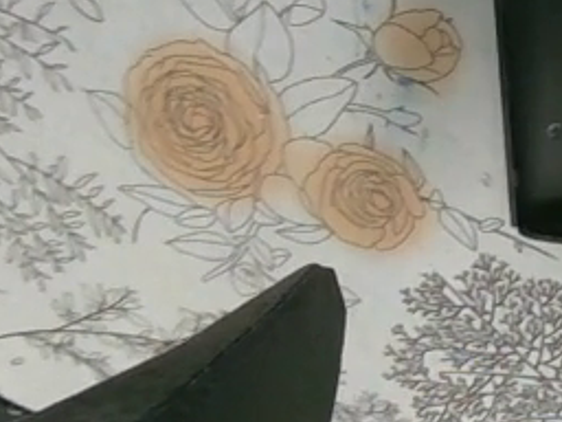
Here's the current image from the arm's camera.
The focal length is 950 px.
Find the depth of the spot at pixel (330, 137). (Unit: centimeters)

21.7 cm

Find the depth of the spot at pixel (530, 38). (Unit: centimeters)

18.2 cm

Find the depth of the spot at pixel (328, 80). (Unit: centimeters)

21.0 cm

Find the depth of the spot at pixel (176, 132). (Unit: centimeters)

23.4 cm

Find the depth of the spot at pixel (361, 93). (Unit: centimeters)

20.8 cm

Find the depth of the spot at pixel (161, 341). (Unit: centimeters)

26.8 cm

